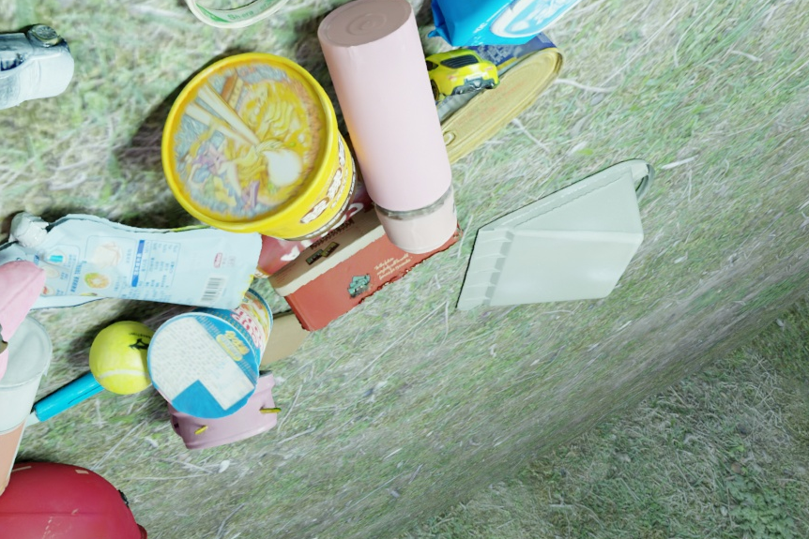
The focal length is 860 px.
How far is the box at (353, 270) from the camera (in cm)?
77.3
